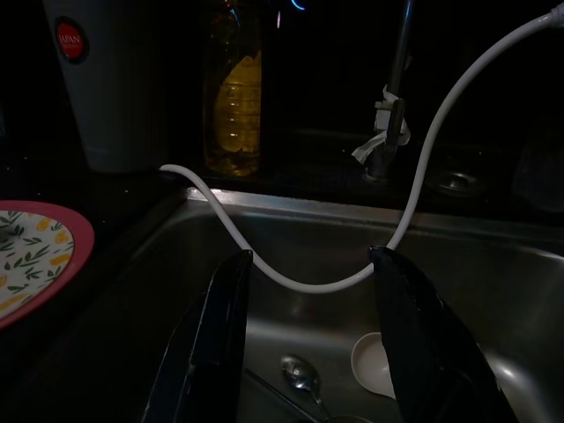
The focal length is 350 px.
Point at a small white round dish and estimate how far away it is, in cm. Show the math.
Pixel: (368, 359)
Edges: (363, 336), (375, 392)
Size in pixels = sqrt((375 - 363)^2 + (392 - 336)^2) = 57 px
Physical size ≈ 6.8 cm
Distance = focal length * physical size / size in pixels = 350 * 6.8 / 57 = 41.8 cm
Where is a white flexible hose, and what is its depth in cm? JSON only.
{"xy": [541, 22], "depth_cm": 29.6}
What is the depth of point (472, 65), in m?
0.329
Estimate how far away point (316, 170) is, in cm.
50.8
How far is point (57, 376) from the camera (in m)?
0.260
